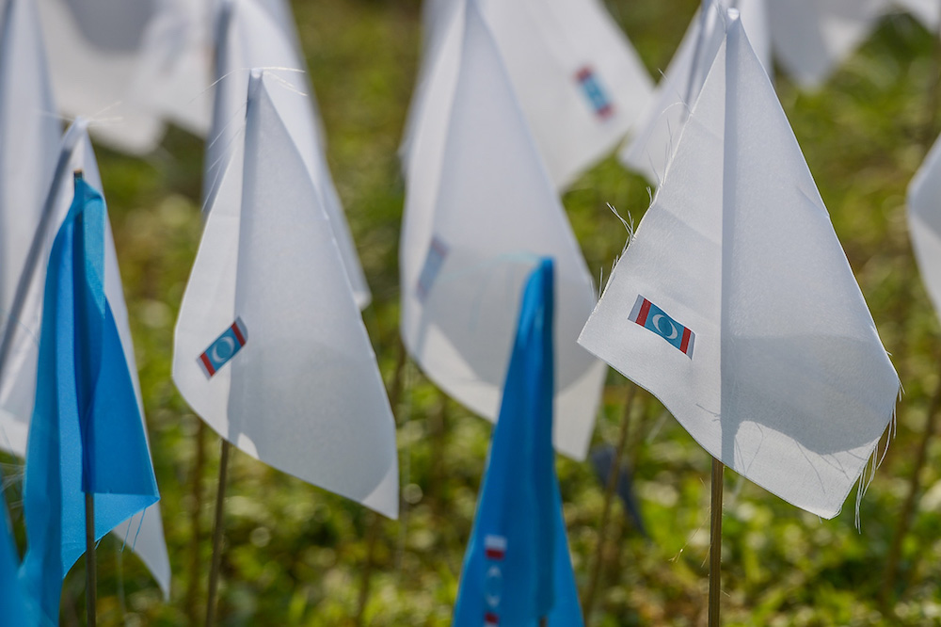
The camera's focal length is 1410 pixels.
Estimate the camera's range to the white fabric flag cloth at column 749, row 301. Use centimetres. approx. 68.9 cm
Compare the depth of the light blue flag at column 80, row 413 and point column 582, row 35; which is closer to the camera? the light blue flag at column 80, row 413
How far does the camera sit from point column 843, row 307? Use centimetres. approx. 68.6 cm
